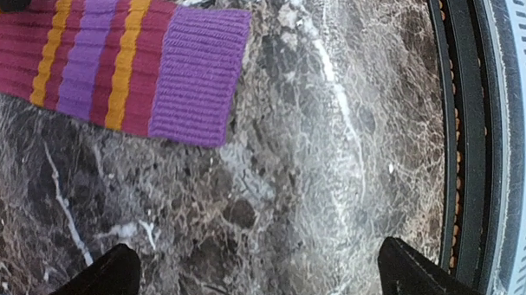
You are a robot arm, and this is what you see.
To line the gripper up with the sock at (142, 65) in its own frame, it must move 4.7 cm up.
To be level with the sock at (142, 65), the gripper must still advance 7.6 cm.
The lateral move that lines the hand up with the sock at (142, 65) is 5.9 cm left.
